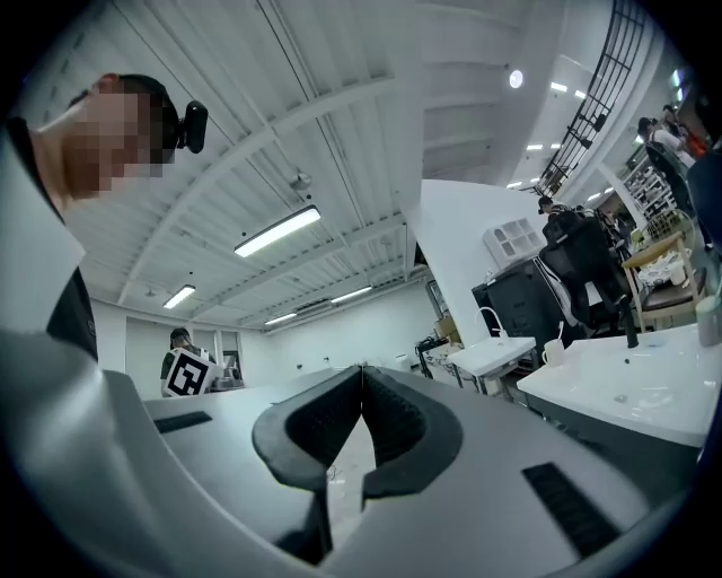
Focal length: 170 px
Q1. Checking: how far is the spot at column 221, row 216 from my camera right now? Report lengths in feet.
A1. The spot at column 221, row 216 sits about 5.3 ft away.

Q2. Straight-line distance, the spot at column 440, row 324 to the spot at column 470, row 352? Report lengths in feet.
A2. Just about 4.7 ft.

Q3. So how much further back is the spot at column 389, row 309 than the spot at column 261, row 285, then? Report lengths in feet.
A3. by 7.0 ft

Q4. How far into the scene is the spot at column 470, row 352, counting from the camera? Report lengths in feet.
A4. 4.3 ft.

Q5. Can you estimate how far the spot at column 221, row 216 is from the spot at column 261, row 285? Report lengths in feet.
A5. Straight line: 5.5 ft.

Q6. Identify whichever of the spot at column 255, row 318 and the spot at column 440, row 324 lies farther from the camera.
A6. That would be the spot at column 255, row 318.

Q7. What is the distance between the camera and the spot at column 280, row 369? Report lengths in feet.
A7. It's 16.3 ft away.

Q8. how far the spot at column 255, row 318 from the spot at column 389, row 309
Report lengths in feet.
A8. The distance is about 13.4 ft.

